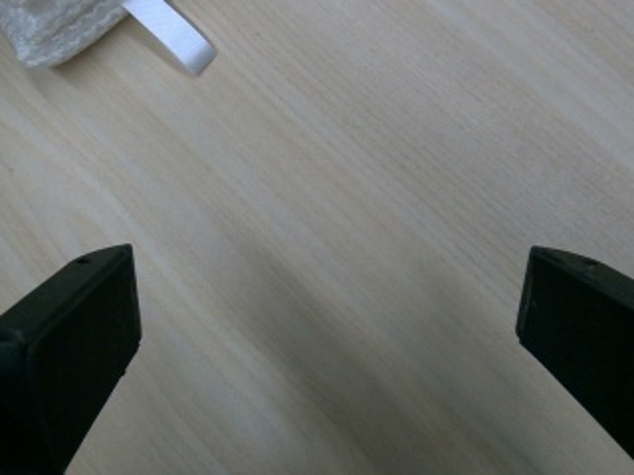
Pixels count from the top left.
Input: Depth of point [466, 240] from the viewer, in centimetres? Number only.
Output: 12.7
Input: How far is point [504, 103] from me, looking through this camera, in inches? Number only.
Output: 5.0
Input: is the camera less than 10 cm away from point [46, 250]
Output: No.
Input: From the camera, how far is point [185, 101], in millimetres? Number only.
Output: 137
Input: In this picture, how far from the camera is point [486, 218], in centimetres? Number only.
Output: 12.7
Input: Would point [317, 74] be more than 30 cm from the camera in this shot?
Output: No.
